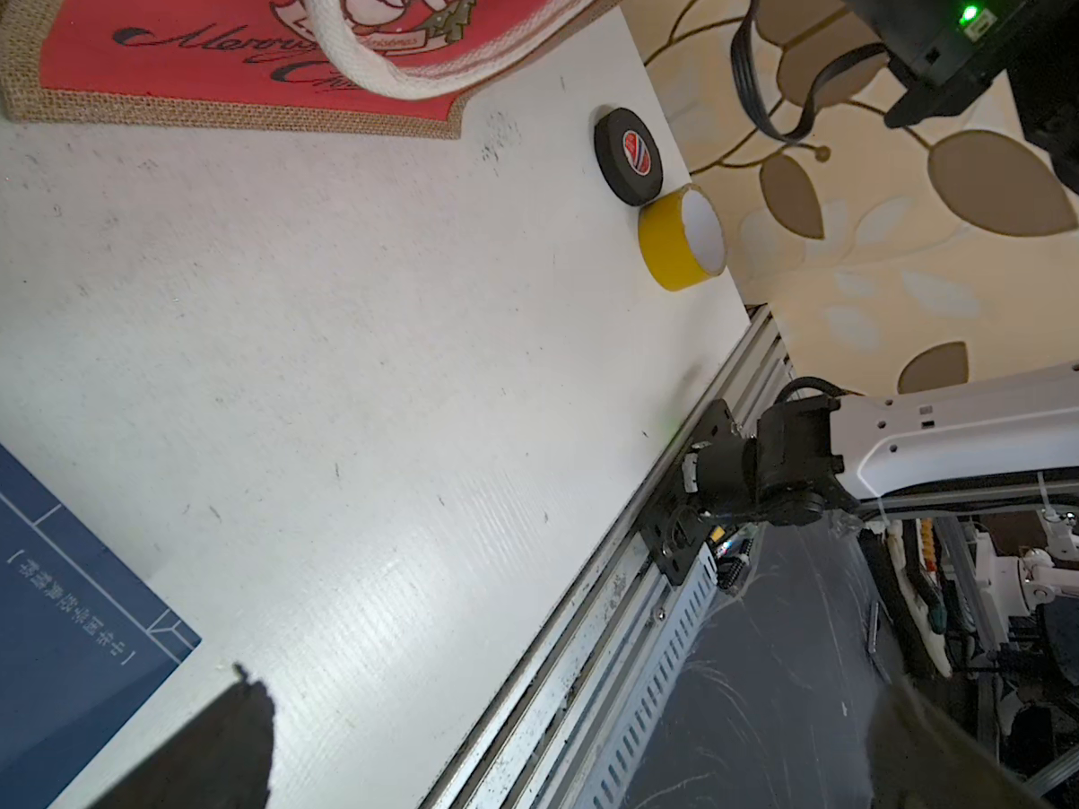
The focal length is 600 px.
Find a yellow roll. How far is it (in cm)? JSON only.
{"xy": [678, 221], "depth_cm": 56.3}
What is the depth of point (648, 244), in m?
0.58
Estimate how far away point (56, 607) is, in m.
0.19
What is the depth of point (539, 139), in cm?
50.9
